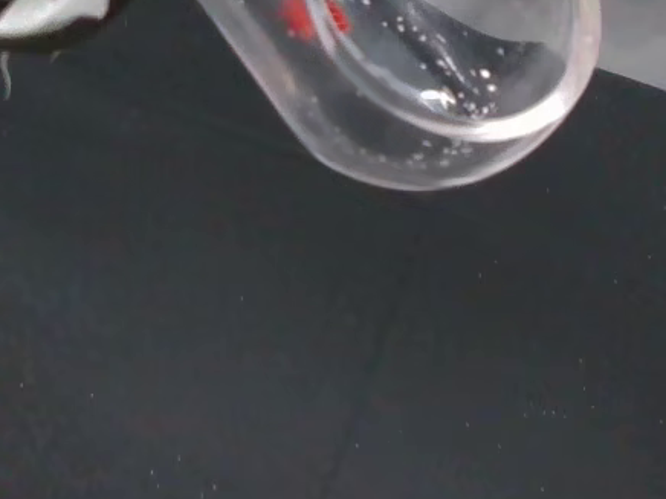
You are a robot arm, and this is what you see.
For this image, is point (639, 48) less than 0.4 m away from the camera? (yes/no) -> no
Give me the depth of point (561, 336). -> about 51.0 cm
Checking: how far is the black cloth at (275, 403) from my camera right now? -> about 41.9 cm
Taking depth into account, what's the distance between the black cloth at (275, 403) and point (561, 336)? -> about 17.6 cm
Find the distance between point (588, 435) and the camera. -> about 45.5 cm
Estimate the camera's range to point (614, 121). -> about 74.9 cm
